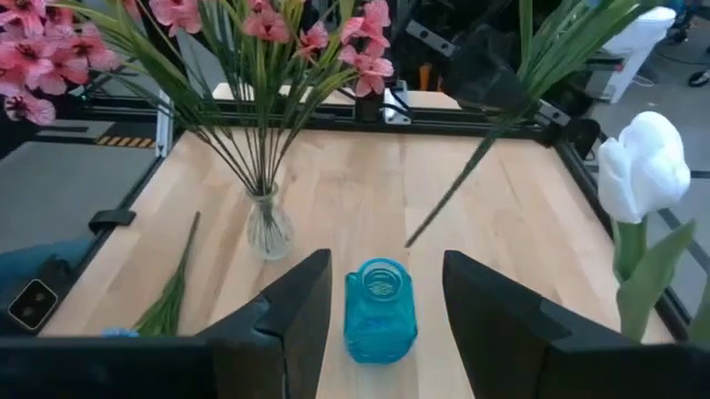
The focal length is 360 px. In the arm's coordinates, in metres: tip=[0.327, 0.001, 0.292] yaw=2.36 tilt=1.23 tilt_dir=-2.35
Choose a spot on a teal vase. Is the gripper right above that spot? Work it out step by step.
Teal vase: at (378, 308)
Spot straight below the gripper: below the picture
Gap right in the picture ≈ 0.007 m
Gap up in the picture ≈ 0.107 m
Picture right, in the arm's axes = (cos(yaw), sin(yaw)) = (cos(2.36), sin(2.36)) = (-0.710, 0.704)
Picture up, in the arm's axes = (-sin(yaw), cos(yaw)) = (-0.704, -0.710)
Move = gap right × picture right + gap up × picture up = 0.007 × (-0.710, 0.704) + 0.107 × (-0.704, -0.710) = (-0.080, -0.071) m
New position = tip + move = (0.327, 0.001) + (-0.080, -0.071) = (0.247, -0.070) m
Distance to move = √((-0.080)² + (-0.071)²) = 0.107 m
Lined up (within 0.02 m)? 0.107 ≥ 0.02, so no
